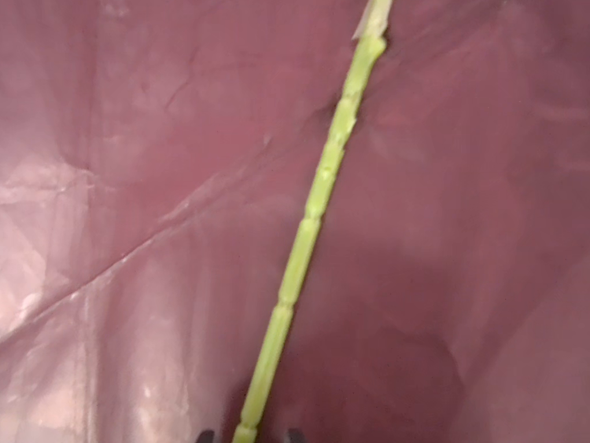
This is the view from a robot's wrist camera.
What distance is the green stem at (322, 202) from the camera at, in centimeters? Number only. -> 9.9
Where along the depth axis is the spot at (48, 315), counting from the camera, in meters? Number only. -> 0.102
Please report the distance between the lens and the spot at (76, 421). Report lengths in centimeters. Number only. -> 10.1
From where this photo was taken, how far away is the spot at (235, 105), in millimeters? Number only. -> 102
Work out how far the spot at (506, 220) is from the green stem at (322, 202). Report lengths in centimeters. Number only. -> 4.3
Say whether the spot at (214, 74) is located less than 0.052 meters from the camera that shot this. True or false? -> False.
